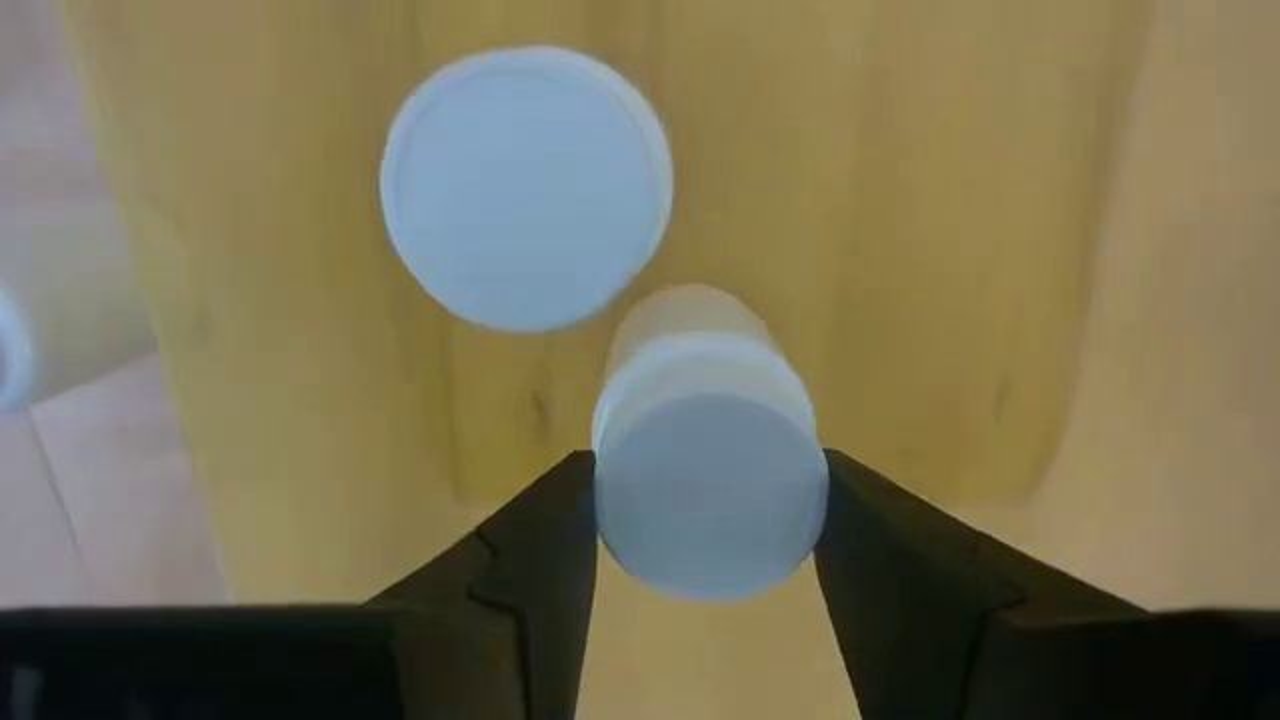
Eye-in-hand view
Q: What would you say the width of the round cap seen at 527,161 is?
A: Approx. 0.036m
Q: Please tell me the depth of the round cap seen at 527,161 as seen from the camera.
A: Approx. 0.078m
